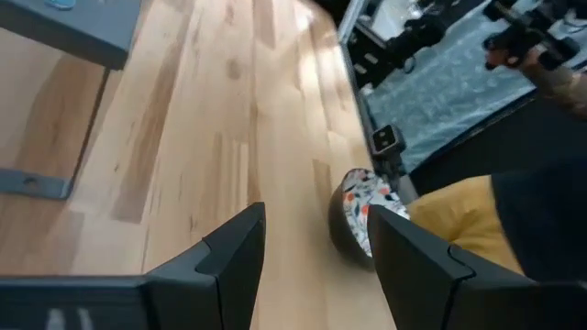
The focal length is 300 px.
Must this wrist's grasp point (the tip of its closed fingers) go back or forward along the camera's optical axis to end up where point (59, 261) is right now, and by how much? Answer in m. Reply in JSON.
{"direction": "forward", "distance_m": 0.067}

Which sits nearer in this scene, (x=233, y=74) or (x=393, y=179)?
(x=233, y=74)

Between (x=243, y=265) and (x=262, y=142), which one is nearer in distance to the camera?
(x=243, y=265)

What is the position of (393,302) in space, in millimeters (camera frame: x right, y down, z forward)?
(29, 40, 87)

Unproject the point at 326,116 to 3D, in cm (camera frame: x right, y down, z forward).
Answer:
(4.8, -8.0, 47.0)

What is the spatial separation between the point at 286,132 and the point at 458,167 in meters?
1.497

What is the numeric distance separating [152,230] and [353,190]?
0.209 m

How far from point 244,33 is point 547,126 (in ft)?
4.496

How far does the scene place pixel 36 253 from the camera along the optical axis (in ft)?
0.564

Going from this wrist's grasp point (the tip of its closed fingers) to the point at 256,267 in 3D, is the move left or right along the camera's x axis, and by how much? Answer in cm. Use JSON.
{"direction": "left", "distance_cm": 2.2}

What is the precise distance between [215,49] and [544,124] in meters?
1.433

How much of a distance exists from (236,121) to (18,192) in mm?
197

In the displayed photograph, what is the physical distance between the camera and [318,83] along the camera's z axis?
0.511 meters

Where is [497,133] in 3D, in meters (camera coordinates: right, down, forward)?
(0.982, -0.167, 1.430)

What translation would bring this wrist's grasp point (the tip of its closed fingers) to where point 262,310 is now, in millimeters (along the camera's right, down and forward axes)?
(-37, 99, 136)

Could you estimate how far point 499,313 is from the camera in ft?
0.162

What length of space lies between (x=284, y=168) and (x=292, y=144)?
0.144 ft

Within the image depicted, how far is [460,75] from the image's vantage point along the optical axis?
1805 millimetres

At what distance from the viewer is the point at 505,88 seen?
1.620 m

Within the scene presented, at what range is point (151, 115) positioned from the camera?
0.267m

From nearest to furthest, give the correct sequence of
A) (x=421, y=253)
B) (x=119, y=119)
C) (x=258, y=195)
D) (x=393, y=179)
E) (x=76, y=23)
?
(x=421, y=253)
(x=76, y=23)
(x=119, y=119)
(x=258, y=195)
(x=393, y=179)

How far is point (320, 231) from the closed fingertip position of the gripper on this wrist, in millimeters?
233

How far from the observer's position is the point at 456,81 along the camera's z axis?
1.823 metres

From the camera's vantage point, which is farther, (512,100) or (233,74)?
(512,100)

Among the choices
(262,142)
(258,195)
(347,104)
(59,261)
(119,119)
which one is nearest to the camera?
(59,261)

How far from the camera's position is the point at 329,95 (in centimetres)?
51.8

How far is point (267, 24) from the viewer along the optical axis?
0.500 m
